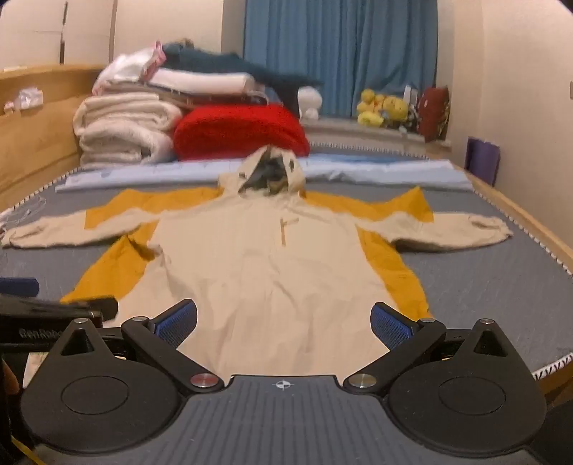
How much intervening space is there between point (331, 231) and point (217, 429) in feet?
1.88

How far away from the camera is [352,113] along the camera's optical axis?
1.99 m

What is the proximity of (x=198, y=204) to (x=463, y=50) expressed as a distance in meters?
1.79

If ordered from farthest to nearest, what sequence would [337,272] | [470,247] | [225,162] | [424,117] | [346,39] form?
[346,39] > [424,117] > [225,162] > [470,247] > [337,272]

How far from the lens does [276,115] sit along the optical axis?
3.423 feet

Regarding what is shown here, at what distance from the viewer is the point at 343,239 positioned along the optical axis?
1.867 feet

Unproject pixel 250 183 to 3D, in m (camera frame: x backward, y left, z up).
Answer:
(-0.776, 0.104, 0.167)

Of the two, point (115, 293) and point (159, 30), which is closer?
point (115, 293)

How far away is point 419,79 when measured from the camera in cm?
175.9

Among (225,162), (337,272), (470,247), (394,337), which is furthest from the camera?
(225,162)

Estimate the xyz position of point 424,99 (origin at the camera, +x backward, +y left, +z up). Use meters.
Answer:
(-1.443, -0.925, 0.935)

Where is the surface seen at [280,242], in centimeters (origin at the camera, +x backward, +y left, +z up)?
(-54.2, 0.9, -0.6)

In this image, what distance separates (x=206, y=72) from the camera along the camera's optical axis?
3.481ft

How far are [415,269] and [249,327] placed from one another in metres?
0.35

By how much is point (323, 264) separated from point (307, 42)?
2.08 m

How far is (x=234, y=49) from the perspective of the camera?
151.7 cm

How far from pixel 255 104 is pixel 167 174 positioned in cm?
49.1

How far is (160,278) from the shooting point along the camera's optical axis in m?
0.41

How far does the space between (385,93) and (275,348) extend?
2302mm

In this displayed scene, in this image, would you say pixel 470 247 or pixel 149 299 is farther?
pixel 470 247

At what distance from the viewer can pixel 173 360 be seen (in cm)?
6.3

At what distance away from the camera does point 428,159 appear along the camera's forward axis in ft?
4.70

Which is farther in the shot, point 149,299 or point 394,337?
point 149,299
